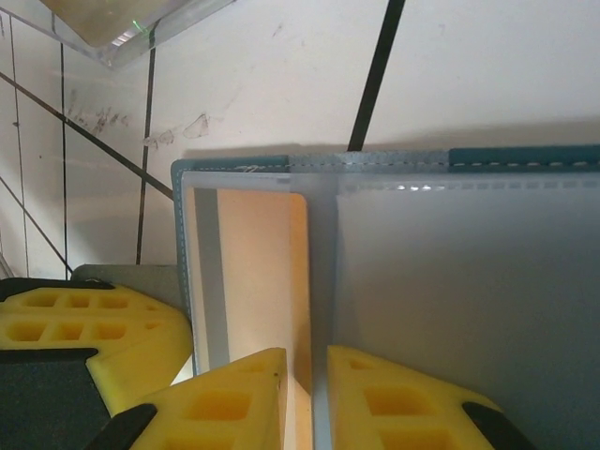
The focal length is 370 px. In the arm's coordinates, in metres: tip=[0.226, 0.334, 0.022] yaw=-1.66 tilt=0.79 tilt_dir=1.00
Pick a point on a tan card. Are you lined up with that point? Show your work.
Tan card: at (257, 272)
Going straight down, the gripper lands at: (308, 365)
Gap right in the picture ≈ -0.018 m
Gap up in the picture ≈ 0.021 m
Picture right, in the arm's axes = (cos(yaw), sin(yaw)) = (cos(-1.66), sin(-1.66)) = (-0.089, -0.996)
Picture up, in the arm's axes = (-sin(yaw), cos(yaw)) = (0.996, -0.089)
Move = gap right · picture right + gap up · picture up = -0.018 · (-0.089, -0.996) + 0.021 · (0.996, -0.089) = (0.023, 0.016) m
Goal = tip + move = (0.226, 0.334) + (0.023, 0.016) = (0.249, 0.350) m
Length of the move = √(0.023² + 0.016²) = 0.028 m
Lined up (within 0.02 m)? 0.028 ≥ 0.02, so no
